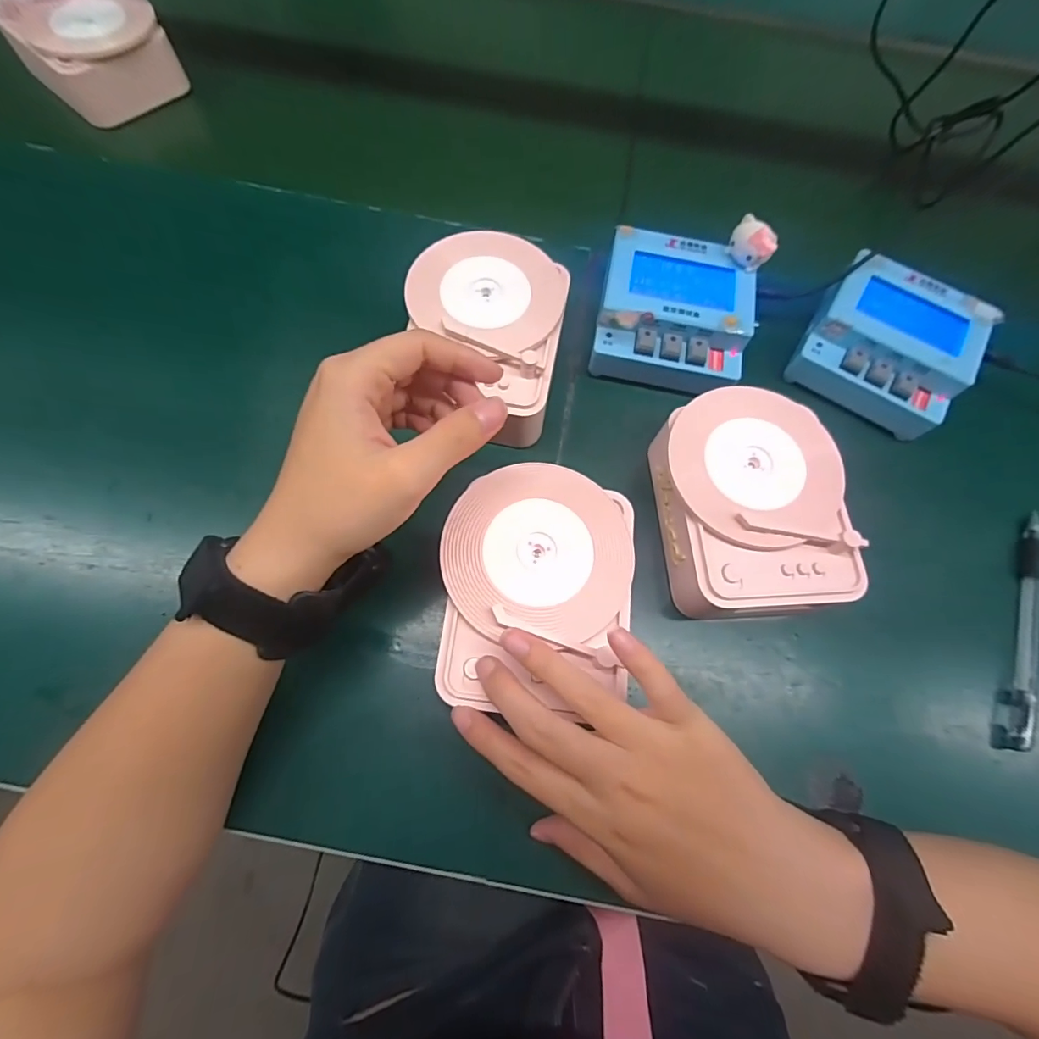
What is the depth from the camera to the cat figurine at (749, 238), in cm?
32.5
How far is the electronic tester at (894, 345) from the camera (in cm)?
34.2
